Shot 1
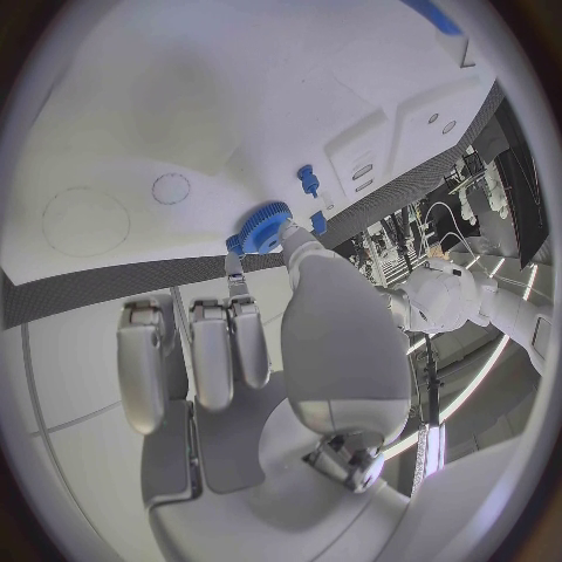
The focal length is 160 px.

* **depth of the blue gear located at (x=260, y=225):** 15.0 cm
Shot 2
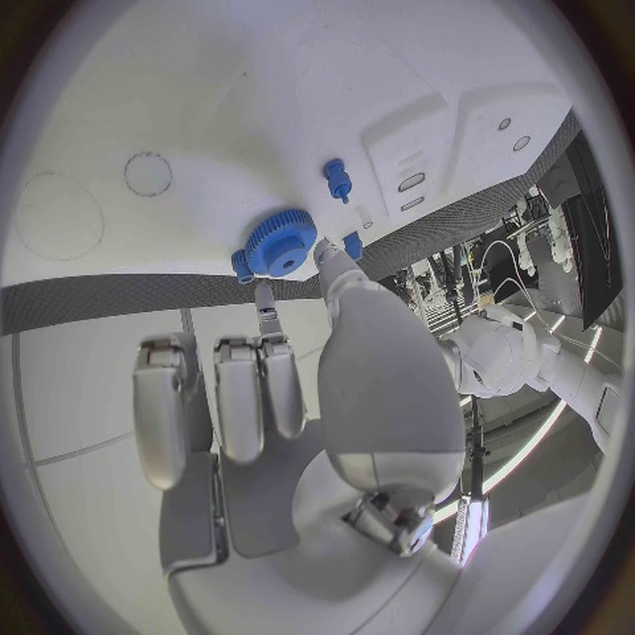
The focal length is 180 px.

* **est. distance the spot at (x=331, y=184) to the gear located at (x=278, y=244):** 5.6 cm
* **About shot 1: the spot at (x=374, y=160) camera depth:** 12.2 cm
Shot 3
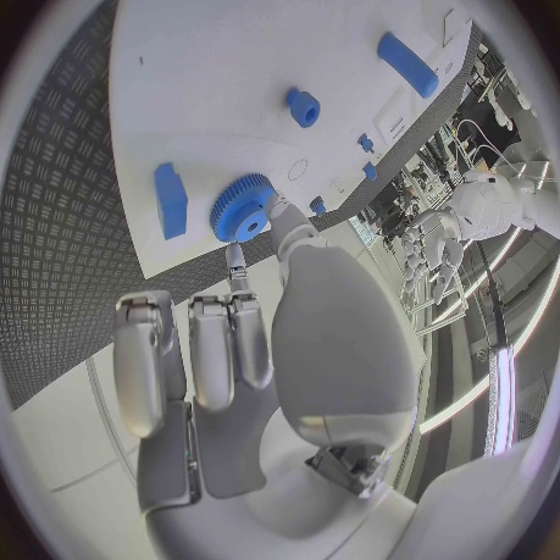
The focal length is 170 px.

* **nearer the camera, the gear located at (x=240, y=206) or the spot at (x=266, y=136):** the spot at (x=266, y=136)
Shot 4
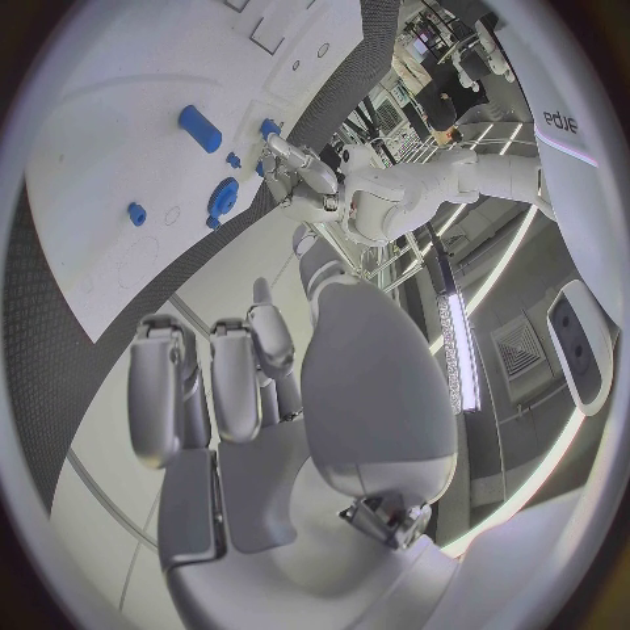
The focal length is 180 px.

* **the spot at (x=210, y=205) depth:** 23.3 cm
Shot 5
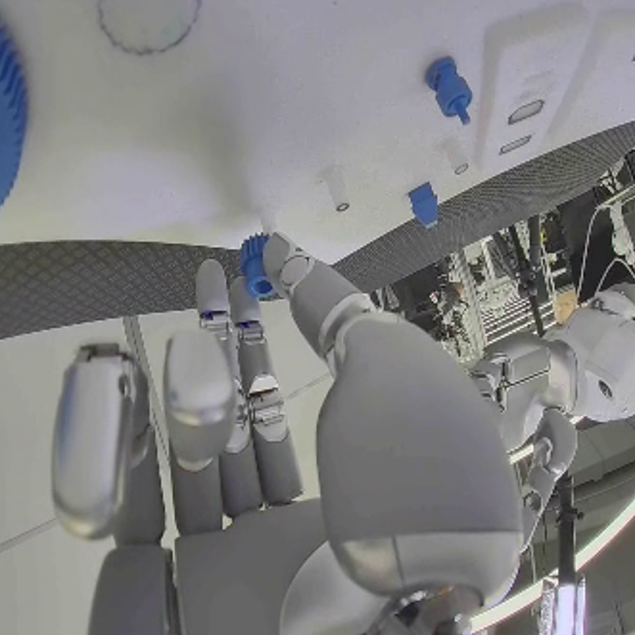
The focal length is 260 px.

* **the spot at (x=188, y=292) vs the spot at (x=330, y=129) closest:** the spot at (x=330, y=129)
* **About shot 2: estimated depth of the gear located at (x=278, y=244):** 13.3 cm
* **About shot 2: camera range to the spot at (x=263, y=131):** 6.3 cm
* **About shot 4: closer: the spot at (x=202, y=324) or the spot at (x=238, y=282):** the spot at (x=202, y=324)
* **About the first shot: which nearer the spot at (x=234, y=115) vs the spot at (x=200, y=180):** the spot at (x=234, y=115)
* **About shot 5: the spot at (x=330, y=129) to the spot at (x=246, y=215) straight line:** 6.2 cm
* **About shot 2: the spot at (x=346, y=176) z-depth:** 9.4 cm
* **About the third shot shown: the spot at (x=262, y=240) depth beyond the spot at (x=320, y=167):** 8.9 cm
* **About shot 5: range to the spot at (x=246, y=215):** 14.0 cm
